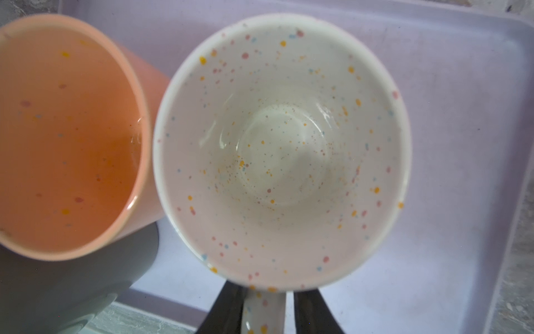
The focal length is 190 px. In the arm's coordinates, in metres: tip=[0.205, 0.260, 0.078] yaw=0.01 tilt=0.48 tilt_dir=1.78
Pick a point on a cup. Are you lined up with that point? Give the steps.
Cup: pixel (282, 139)
Spot straight below the gripper: (268, 270)
Gap right in the picture ≈ 0.006 m
Gap up in the picture ≈ 0.068 m
Picture right, in the arm's axes = (cos(yaw), sin(yaw)) = (cos(0.01), sin(0.01)) = (1.000, 0.010)
Picture up, in the arm's axes = (-sin(yaw), cos(yaw)) = (-0.010, 1.000)
Move = gap right × picture right + gap up × picture up = 0.006 × (1.000, 0.010) + 0.068 × (-0.010, 1.000) = (0.005, 0.068) m
Goal = tip + move = (0.205, 0.260) + (0.005, 0.068) = (0.210, 0.328) m
Distance to move = √(0.005² + 0.068²) = 0.068 m
Lined up (within 0.02 m)? 0.068 ≥ 0.02, so no
